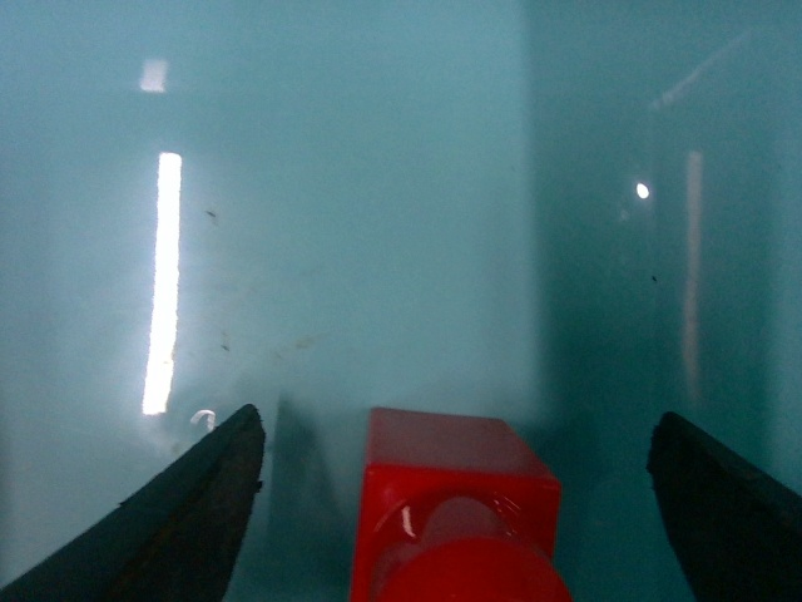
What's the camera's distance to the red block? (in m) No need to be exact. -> 0.08
